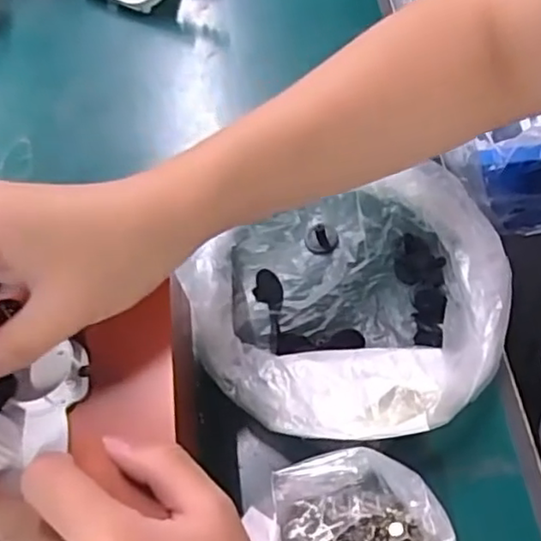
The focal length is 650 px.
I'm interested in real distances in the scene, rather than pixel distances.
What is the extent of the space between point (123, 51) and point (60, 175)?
0.115 metres

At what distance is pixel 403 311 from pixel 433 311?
1.7 cm

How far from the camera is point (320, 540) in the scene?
11.25 inches

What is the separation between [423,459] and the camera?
0.322m

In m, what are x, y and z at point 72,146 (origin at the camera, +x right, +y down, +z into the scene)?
(-0.128, -0.081, 0.459)

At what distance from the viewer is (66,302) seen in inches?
10.57

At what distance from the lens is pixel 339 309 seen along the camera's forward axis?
37.0 cm

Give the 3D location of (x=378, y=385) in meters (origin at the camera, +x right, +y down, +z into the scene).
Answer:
(0.054, 0.057, 0.310)

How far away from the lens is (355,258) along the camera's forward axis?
0.382m

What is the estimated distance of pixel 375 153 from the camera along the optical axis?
1.108ft

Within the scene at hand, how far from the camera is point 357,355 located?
1.065 feet

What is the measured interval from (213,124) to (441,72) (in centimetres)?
18.2

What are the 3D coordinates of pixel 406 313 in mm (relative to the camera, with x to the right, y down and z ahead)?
(79, 25, 361)

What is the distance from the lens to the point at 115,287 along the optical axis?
0.909 ft

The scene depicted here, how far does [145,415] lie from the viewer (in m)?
0.285

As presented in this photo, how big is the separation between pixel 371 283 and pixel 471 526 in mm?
144

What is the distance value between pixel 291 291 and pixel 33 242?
161mm
